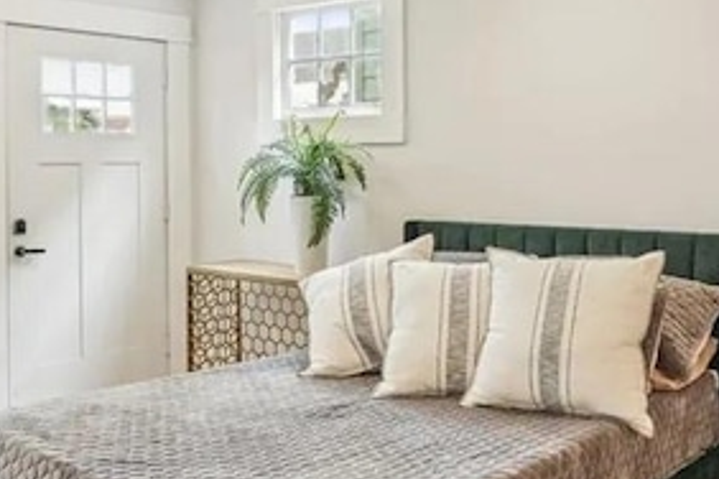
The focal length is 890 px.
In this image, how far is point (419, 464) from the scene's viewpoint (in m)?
2.16

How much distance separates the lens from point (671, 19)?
3100 millimetres

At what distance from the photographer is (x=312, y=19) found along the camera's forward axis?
4.48m

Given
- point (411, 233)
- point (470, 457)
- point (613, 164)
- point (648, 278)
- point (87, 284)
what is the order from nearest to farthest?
point (470, 457) → point (648, 278) → point (613, 164) → point (411, 233) → point (87, 284)

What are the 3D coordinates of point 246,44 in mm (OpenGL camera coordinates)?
(-592, 1048, -4778)

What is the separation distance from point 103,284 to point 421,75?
2.00 meters

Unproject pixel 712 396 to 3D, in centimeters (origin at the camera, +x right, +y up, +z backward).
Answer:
(116, -51, -284)

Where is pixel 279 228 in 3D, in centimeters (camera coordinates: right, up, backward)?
(-40, 7, -472)

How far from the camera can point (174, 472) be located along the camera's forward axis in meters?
2.16

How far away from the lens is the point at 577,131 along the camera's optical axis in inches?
135

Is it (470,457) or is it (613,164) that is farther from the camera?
(613,164)

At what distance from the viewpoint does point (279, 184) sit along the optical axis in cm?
467

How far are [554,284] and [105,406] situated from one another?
1.35m

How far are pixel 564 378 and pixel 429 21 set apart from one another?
1966 mm

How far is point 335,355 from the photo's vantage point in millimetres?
3062

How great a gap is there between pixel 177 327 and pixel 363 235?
1.37 meters

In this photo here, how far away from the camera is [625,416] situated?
242cm

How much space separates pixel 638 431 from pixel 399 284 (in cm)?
92

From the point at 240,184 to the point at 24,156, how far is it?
104 cm

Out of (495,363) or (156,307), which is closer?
(495,363)

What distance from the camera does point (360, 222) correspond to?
4.31m

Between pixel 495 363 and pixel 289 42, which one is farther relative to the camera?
pixel 289 42

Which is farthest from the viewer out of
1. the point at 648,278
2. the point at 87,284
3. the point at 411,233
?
the point at 87,284
